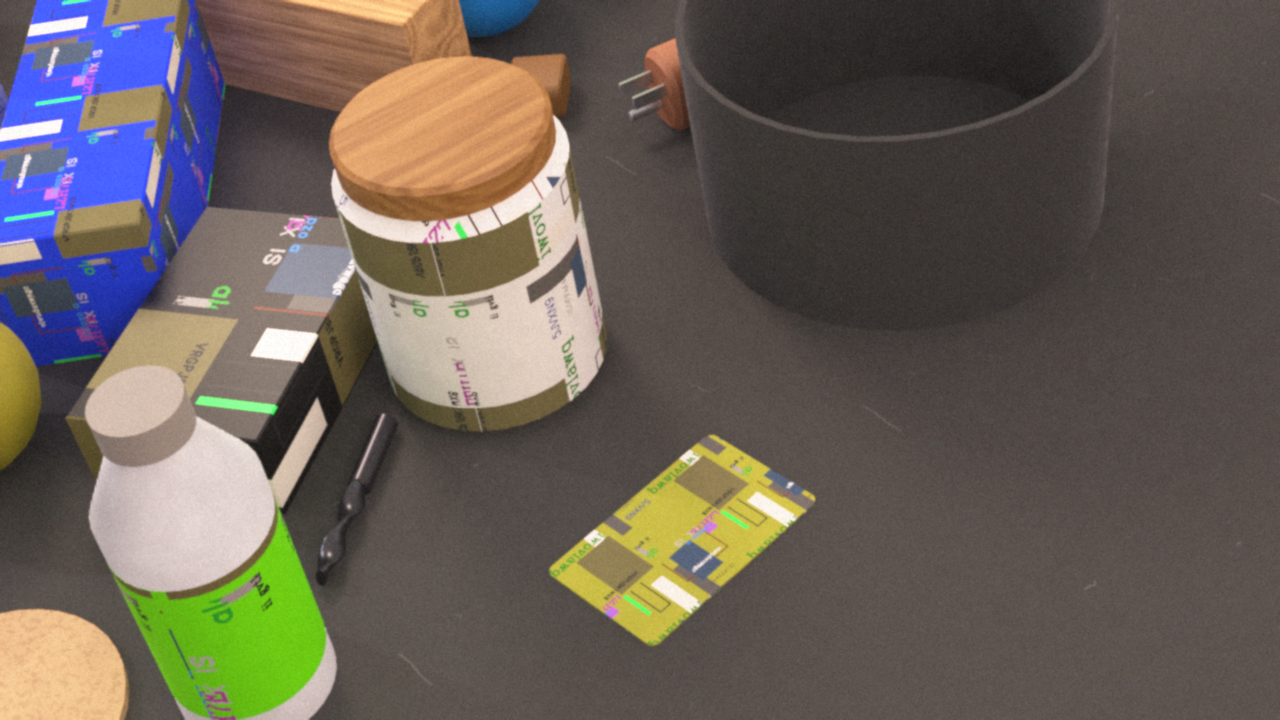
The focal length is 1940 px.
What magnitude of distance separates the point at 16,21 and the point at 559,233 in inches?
17.69

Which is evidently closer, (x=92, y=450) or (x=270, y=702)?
(x=270, y=702)

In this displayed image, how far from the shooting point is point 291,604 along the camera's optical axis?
0.631 metres

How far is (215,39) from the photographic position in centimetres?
92.2

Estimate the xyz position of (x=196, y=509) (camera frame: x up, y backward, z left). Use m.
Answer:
(-0.045, -0.587, 0.134)

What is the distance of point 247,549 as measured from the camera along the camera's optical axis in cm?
60.2

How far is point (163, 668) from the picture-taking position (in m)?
0.638

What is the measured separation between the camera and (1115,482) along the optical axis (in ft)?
2.255

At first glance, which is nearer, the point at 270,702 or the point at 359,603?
the point at 270,702

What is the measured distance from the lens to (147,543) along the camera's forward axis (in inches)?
23.13

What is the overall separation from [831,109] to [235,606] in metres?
0.377

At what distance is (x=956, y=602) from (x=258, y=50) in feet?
1.461

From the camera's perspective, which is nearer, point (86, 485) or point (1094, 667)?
point (1094, 667)

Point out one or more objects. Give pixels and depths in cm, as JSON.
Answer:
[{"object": "card", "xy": [681, 539], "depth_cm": 69.4}, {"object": "box", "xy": [253, 336], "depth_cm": 74.3}]

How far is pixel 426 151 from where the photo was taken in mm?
679

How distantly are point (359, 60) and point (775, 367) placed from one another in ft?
0.856

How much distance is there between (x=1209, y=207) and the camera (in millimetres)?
785

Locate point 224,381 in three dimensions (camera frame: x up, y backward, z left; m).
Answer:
(-0.008, -0.727, 0.156)
